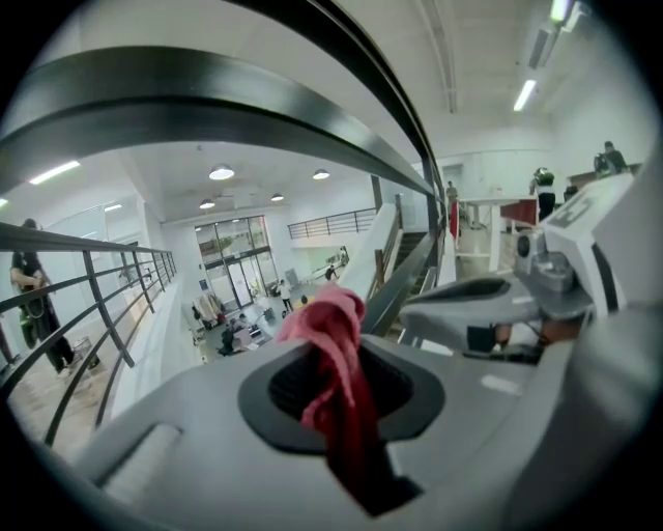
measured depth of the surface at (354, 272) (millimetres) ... 2854
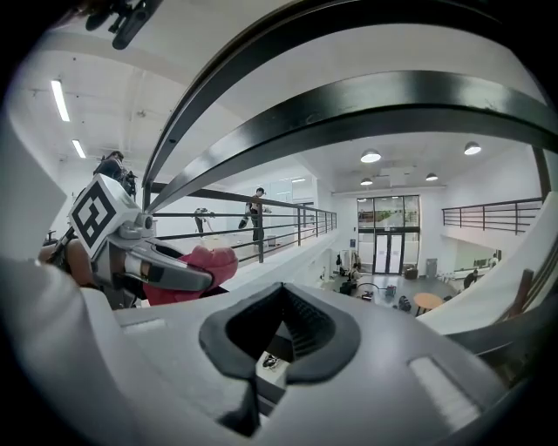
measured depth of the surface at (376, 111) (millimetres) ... 116
